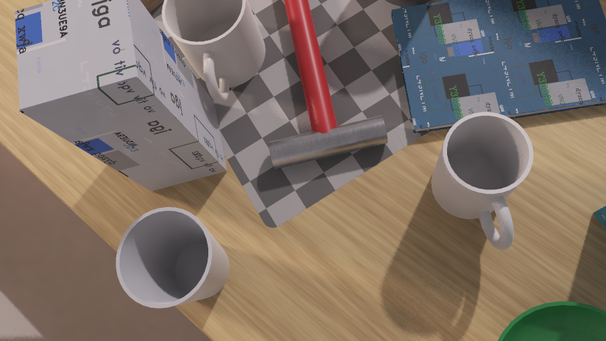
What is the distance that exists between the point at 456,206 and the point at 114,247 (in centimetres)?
32.5

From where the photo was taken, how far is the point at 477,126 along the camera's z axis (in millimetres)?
412

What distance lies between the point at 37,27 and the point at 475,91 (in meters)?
0.370

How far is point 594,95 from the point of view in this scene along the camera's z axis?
1.517ft

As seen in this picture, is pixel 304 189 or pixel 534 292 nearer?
pixel 534 292

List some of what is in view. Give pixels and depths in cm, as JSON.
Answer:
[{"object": "hammer", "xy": [319, 104], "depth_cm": 48.3}, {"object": "mug", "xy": [483, 165], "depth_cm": 46.6}, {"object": "cup", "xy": [170, 259], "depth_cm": 46.8}, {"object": "box", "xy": [116, 90], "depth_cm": 32.4}]

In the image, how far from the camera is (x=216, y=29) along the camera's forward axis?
55.1cm

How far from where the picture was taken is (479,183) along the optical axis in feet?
1.513

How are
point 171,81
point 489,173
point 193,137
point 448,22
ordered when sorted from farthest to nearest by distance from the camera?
1. point 448,22
2. point 489,173
3. point 193,137
4. point 171,81

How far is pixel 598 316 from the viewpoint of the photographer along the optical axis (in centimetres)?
40.1

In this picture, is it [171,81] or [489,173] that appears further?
[489,173]

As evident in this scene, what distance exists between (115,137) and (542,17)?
0.410 metres

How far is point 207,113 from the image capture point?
0.483 m

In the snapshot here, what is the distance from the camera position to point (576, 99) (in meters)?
0.464

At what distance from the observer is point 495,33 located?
49.5cm

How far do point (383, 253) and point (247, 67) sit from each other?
0.744 feet

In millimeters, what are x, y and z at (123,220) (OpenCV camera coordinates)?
(-179, 50, 504)

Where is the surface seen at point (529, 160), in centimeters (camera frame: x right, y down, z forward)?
(16.8, -0.7, 37.5)
